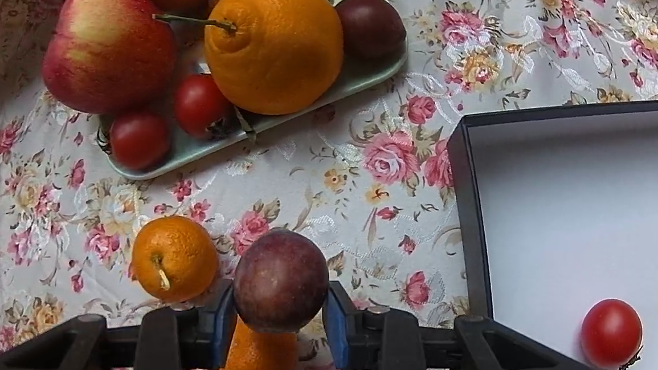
### Picture-wise, does getting the tomato @ (203, 112) to the plum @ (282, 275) require moving it down or up?
Down.

### Thinking about the plum, would the tomato @ (203, 112) need to go farther away from the camera or closer to the camera to end up in the same spot?
Closer.

### Move the tomato @ (203, 112), not the camera: which way, horizontally, gets it centred in the image?
Right.

